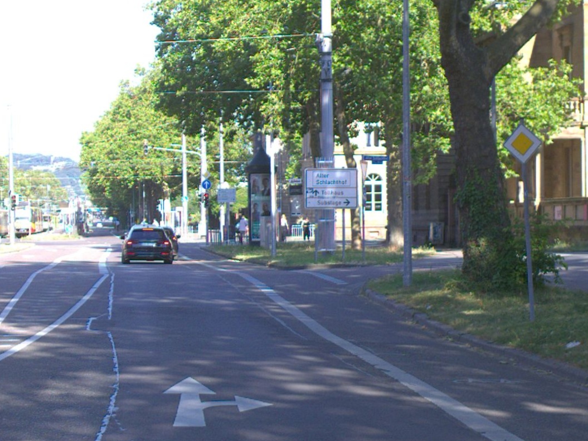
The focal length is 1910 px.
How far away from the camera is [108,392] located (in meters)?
17.6

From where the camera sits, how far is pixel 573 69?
74720mm

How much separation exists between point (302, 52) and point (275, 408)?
5258 centimetres

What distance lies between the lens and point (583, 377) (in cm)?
2050

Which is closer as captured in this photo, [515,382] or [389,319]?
[515,382]

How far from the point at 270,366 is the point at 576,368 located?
11.1 ft

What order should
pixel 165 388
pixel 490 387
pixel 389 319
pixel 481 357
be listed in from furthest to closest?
pixel 389 319, pixel 481 357, pixel 490 387, pixel 165 388

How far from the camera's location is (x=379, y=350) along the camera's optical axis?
81.8 feet

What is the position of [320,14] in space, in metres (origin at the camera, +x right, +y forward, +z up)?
(0.95, 69.54, 7.41)

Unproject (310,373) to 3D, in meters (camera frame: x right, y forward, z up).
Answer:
(0.17, 20.45, -1.62)

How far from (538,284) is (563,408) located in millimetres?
17031

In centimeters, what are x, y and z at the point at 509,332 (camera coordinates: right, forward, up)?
(303, 2698, -156)

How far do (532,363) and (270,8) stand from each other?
4451 centimetres

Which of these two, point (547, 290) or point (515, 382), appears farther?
point (547, 290)

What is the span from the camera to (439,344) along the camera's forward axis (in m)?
26.8

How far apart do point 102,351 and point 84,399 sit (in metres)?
6.59

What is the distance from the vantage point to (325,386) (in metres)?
18.8

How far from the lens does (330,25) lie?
69541mm

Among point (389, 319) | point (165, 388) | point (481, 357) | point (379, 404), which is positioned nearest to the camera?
point (379, 404)

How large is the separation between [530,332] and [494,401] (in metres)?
8.14

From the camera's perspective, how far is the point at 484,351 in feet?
85.1

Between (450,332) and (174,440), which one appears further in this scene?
(450,332)

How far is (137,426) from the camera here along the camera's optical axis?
14638 mm
